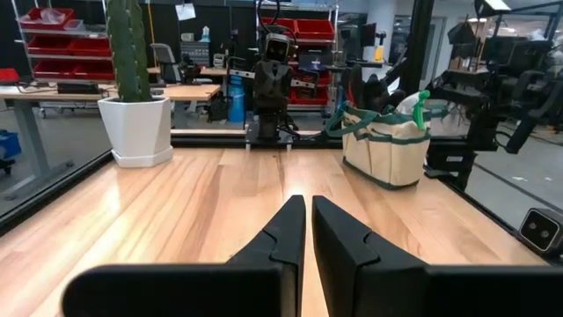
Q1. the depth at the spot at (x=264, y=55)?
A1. Its depth is about 59.3 cm.

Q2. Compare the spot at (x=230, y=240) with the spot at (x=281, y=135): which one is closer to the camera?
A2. The spot at (x=230, y=240) is closest.

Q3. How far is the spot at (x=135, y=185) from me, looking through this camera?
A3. The depth is 54.1 cm.

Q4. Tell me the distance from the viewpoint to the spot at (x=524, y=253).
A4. Its depth is about 37.9 cm.

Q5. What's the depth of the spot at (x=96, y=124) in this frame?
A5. 404.4 cm or so.

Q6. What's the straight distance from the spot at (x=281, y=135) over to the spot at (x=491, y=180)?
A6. approx 277.0 cm

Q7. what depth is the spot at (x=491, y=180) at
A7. 269.3 cm or so.

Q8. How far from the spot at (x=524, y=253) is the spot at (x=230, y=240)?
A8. 39.7 cm

